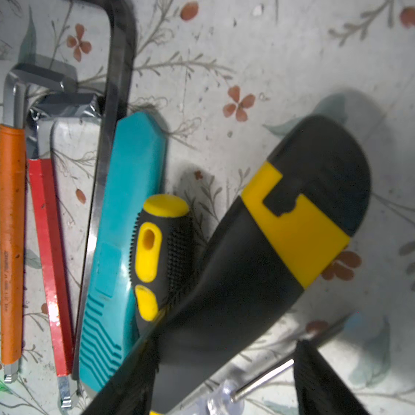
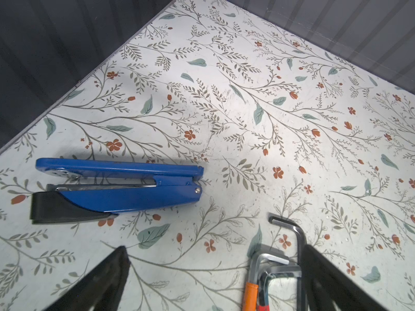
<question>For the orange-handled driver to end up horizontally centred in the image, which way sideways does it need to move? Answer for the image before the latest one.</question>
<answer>right</answer>
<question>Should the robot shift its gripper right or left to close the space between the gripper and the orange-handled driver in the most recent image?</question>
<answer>right</answer>
